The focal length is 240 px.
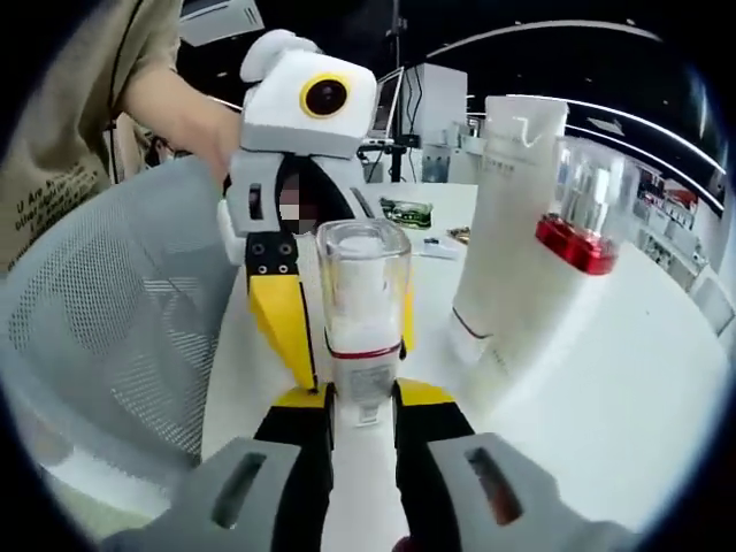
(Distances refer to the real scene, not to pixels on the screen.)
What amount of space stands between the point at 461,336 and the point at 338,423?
108 mm

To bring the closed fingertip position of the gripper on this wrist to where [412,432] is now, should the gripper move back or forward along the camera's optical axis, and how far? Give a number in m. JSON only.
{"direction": "back", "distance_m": 0.061}

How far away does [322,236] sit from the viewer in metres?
0.076

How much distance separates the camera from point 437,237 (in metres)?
0.368

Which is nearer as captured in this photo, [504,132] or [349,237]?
[349,237]

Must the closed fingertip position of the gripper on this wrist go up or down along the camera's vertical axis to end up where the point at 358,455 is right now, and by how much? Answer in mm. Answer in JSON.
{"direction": "down", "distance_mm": 51}

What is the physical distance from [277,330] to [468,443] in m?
0.077

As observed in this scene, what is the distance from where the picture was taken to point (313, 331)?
7.93 inches

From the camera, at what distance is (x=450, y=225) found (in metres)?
0.414

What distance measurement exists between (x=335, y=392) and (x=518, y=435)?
0.427 feet

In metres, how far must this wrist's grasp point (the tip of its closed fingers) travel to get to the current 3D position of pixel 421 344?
0.072

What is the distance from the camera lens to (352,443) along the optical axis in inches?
4.78

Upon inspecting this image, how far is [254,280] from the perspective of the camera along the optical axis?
8.9cm

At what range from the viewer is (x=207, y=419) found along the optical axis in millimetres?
121

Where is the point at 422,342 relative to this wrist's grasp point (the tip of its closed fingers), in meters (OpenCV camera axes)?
(0.036, 0.000, 0.065)

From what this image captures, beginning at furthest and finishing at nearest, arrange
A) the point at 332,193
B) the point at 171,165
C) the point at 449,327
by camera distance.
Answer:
1. the point at 171,165
2. the point at 449,327
3. the point at 332,193

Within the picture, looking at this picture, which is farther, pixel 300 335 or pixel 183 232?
pixel 183 232

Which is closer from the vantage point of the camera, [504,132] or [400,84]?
[504,132]

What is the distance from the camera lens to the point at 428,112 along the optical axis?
11.648 feet

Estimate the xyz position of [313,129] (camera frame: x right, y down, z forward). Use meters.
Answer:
(-0.029, -0.082, 0.116)

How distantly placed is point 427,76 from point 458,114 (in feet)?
3.142

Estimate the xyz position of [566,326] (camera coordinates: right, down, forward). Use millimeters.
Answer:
(86, 22, 76)

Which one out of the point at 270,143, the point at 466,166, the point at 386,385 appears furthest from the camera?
the point at 466,166

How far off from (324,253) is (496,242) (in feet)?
0.344

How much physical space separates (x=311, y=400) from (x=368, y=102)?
0.153m

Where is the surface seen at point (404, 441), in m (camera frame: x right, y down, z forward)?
(0.013, 0.055, 0.066)

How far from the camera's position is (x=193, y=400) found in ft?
0.460
